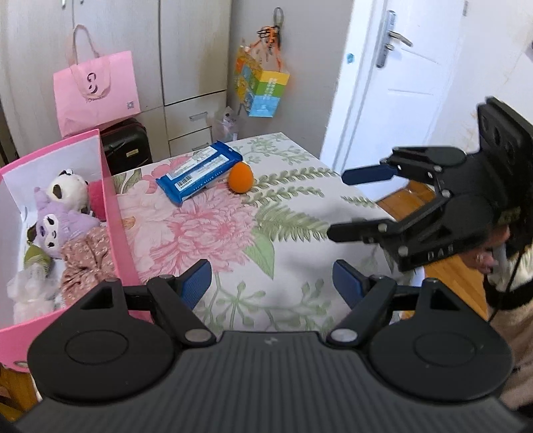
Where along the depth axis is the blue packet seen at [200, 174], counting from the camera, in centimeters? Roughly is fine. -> 36
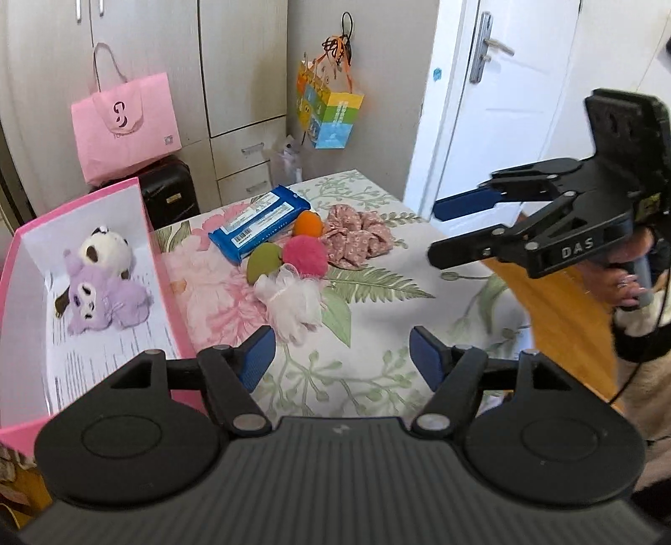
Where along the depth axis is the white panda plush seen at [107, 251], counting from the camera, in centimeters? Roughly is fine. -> 30
